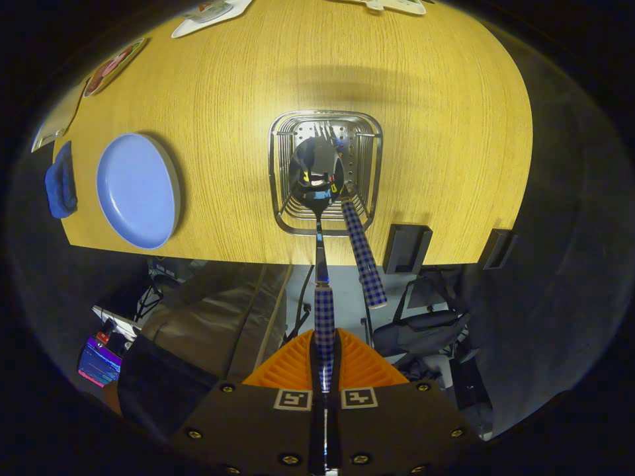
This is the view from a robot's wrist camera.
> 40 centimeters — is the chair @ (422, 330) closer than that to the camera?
nope
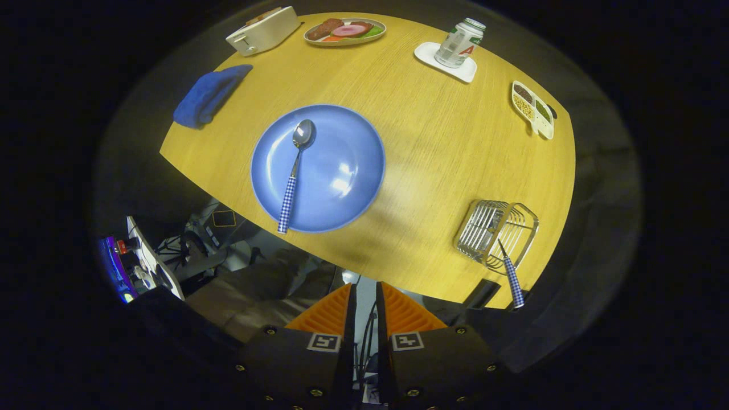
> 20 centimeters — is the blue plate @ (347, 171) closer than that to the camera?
nope
